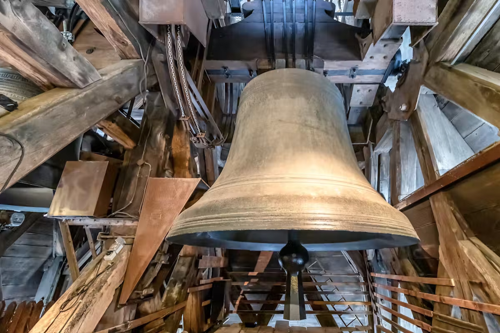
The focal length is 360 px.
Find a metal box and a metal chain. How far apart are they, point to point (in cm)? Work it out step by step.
Metal box: pixel (84, 189), depth: about 310.5 cm
Metal chain: pixel (183, 78), depth: about 306.7 cm
Gap across the image: about 129.6 cm
Depth gap = 310.5 - 306.7 = 3.8 cm
Straight-line distance = sqrt(gap across the image^2 + depth gap^2) = sqrt(129.6^2 + 3.8^2) = 129.7 cm
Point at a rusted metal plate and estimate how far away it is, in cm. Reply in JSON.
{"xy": [156, 223], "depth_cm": 308.0}
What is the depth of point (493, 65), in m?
2.75
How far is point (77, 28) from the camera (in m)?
3.68
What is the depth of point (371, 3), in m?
3.17
